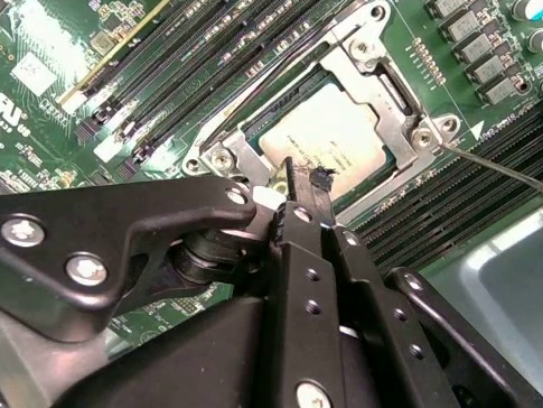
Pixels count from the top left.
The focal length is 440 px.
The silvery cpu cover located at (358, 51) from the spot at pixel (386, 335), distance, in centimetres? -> 11.6 cm
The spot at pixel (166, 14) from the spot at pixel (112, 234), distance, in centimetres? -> 11.1 cm
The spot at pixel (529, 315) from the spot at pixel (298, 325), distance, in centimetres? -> 14.4 cm
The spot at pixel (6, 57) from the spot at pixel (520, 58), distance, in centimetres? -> 19.9 cm
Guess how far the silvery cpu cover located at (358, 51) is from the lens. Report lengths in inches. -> 6.6 in
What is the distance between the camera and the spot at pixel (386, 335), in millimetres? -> 87 mm
